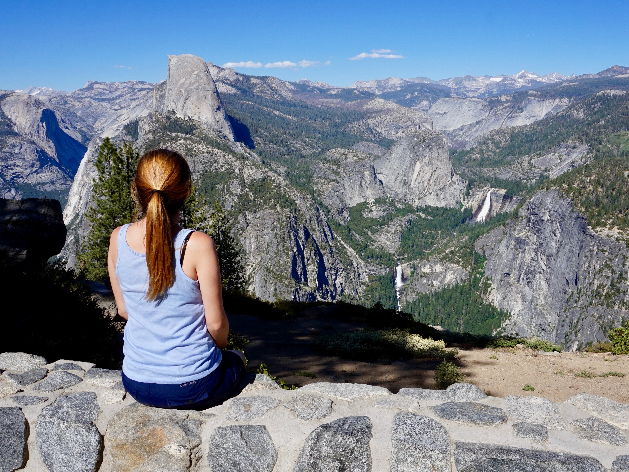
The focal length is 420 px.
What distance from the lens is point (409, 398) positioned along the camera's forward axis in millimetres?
4677

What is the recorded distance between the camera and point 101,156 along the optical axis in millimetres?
21980

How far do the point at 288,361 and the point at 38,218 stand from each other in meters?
10.1

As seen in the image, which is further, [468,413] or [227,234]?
[227,234]

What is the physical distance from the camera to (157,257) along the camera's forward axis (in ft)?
11.5

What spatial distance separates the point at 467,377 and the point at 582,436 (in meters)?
7.46

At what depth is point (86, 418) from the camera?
423 cm

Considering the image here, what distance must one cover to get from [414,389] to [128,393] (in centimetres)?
325

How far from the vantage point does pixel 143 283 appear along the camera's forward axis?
373 cm

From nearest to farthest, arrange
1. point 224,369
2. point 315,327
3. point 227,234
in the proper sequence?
point 224,369, point 315,327, point 227,234

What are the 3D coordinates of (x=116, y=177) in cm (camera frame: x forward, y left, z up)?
(2279, 1055, 313)

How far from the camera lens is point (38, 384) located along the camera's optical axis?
16.1 ft

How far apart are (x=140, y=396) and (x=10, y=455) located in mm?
1533

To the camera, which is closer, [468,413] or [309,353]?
[468,413]

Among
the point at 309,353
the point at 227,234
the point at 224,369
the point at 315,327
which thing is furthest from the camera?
the point at 227,234

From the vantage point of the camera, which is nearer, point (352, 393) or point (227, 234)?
point (352, 393)

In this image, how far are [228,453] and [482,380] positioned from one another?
876 centimetres

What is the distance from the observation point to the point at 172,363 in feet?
12.8

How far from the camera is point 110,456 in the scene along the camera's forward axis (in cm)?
410

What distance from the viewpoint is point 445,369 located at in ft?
32.7

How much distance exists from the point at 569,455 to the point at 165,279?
3.77 metres

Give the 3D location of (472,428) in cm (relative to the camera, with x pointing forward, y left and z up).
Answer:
(401, -155, -189)

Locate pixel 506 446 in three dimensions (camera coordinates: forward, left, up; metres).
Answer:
(3.70, -1.75, -1.91)
